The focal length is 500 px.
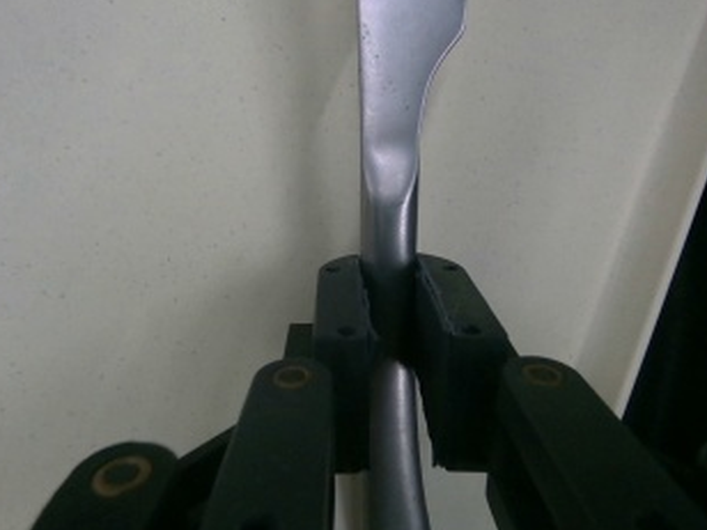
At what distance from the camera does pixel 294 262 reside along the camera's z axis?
11.8 centimetres

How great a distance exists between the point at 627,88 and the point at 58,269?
16.0 cm

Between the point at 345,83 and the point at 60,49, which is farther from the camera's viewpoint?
the point at 345,83

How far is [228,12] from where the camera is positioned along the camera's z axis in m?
0.114

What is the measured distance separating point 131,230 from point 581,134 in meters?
0.124

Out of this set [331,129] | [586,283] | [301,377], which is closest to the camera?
[301,377]

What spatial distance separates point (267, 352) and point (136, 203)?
0.044m

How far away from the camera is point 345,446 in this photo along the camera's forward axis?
76mm

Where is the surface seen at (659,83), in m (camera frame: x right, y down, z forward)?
(0.094, -0.056, 0.152)

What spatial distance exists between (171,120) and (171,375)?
0.184 ft

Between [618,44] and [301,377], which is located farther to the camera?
[618,44]

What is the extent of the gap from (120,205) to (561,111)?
119 mm

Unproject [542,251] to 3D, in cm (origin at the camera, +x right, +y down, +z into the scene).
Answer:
(5.3, -0.4, 14.1)

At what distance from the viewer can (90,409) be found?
10.3 cm

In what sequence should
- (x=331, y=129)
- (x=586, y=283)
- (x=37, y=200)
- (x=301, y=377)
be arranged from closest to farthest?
(x=301, y=377) < (x=37, y=200) < (x=331, y=129) < (x=586, y=283)

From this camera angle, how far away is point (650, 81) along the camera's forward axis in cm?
15.1

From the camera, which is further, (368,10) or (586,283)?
(586,283)

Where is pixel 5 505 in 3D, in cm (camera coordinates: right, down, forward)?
(-6.8, 4.7, 9.6)

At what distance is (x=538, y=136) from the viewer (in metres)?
0.140

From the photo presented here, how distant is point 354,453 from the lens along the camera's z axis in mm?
77

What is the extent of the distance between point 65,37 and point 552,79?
4.85 inches

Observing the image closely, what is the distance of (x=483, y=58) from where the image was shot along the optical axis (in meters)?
0.135

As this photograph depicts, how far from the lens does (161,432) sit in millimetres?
107
